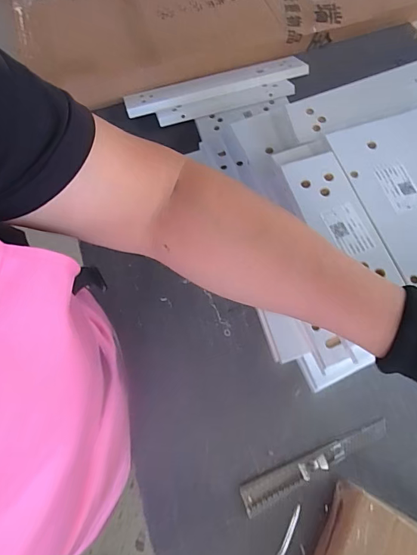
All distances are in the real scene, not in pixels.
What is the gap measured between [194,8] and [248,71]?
18.1cm

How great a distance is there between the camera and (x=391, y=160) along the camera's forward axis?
429mm

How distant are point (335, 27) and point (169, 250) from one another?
2.353 feet

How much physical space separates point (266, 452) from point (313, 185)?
0.361 m

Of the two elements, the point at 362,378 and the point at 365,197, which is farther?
the point at 362,378

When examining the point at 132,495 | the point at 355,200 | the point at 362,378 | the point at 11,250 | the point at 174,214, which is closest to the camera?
the point at 11,250

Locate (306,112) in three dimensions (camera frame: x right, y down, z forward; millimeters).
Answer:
(140, -238, 503)

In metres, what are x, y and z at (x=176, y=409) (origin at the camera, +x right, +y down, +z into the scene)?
(-0.040, 0.173, 0.592)

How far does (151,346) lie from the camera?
614mm

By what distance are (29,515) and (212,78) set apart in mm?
691

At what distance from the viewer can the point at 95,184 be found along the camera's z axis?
21.7cm

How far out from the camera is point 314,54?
2.466ft

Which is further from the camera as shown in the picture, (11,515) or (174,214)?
(174,214)

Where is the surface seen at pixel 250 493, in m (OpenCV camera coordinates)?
(0.058, 0.261, 0.549)

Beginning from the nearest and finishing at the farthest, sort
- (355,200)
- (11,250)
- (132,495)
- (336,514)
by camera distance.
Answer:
1. (11,250)
2. (355,200)
3. (336,514)
4. (132,495)

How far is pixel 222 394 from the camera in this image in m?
0.594

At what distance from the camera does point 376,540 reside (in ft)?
1.569

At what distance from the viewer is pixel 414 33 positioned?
2.416 ft

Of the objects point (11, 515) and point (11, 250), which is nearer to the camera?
point (11, 250)

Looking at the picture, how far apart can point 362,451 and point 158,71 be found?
2.292 ft

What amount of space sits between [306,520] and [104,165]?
50.1 centimetres

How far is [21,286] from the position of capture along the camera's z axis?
198 millimetres

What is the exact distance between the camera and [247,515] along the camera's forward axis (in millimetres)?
540
